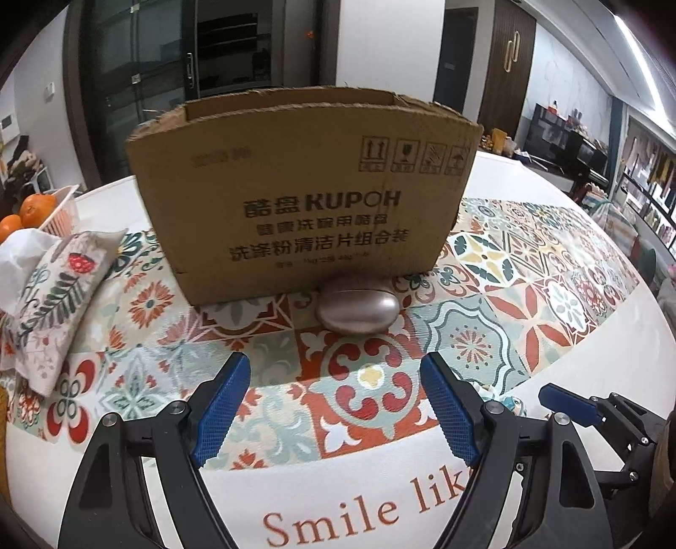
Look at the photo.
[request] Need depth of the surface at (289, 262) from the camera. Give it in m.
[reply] about 0.188m
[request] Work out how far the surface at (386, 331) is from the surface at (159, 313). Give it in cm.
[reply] about 19.9cm
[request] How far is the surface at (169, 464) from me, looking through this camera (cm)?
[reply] about 4.6cm
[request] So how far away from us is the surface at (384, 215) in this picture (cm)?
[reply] about 17.5cm
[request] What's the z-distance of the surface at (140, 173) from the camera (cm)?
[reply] about 10.5cm
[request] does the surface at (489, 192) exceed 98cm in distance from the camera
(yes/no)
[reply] no
